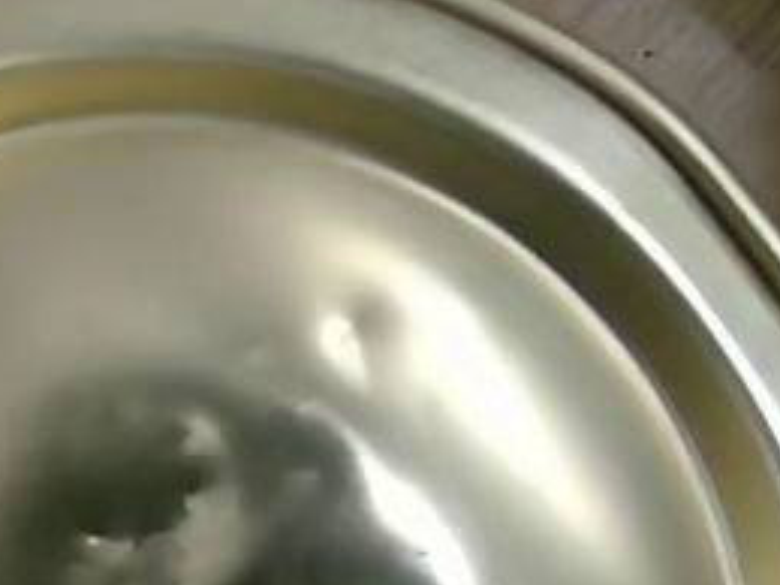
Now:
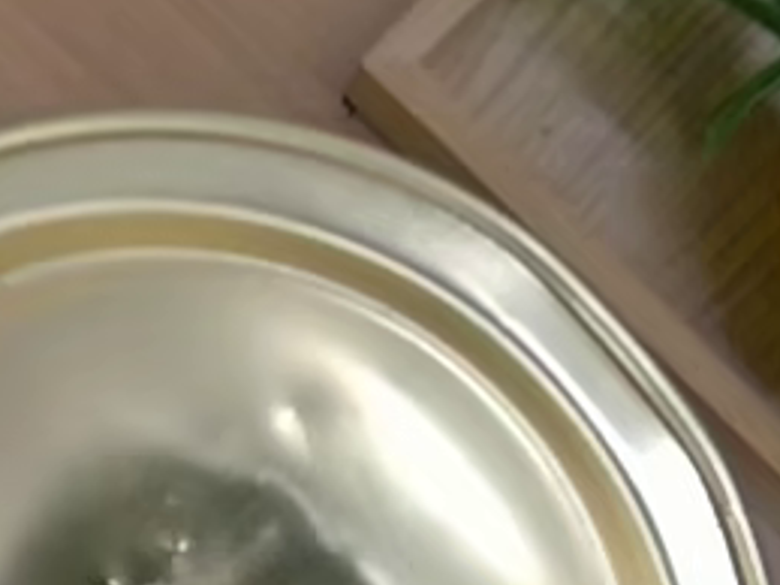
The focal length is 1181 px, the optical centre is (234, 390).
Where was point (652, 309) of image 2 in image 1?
hidden
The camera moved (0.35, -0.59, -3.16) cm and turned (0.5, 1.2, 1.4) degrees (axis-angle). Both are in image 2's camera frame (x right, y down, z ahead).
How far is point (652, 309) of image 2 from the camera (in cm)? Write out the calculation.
In image 1: hidden, so can't triangulate
Depth ≈ 21.9 cm
